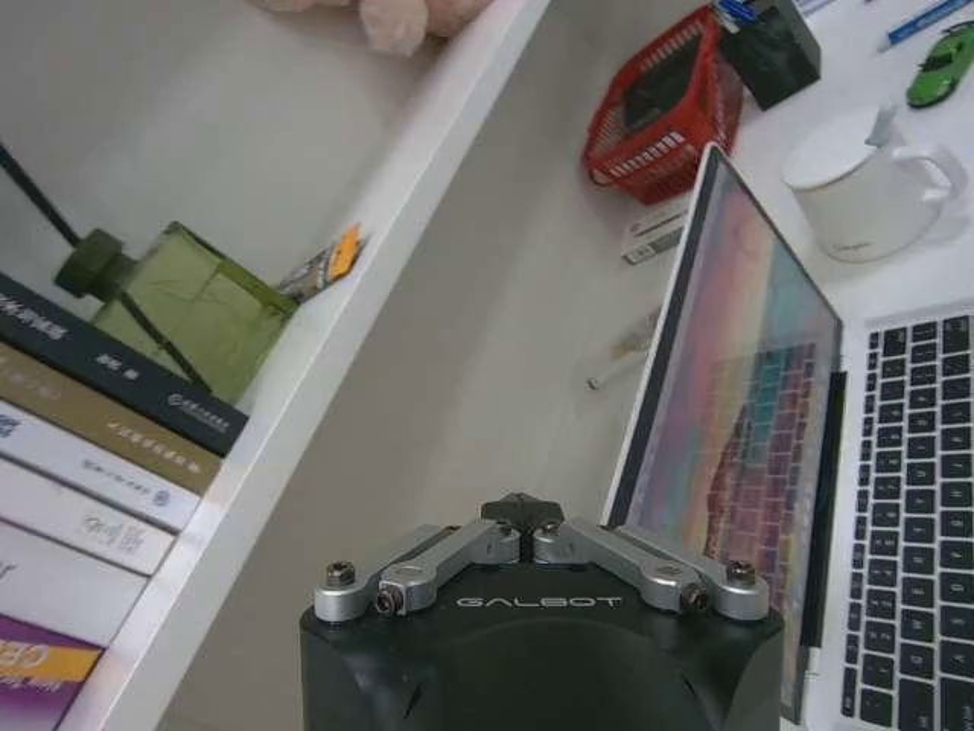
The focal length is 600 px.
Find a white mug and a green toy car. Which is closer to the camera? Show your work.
White mug: at (868, 183), depth ≈ 45.6 cm
Green toy car: at (944, 64), depth ≈ 55.4 cm
Compare the depths: 45.6 < 55.4
Closer: white mug
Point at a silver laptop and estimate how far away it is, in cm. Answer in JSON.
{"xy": [746, 396], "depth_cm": 35.9}
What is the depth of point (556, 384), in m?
0.72
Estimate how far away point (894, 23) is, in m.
0.67
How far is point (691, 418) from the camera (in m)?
0.32
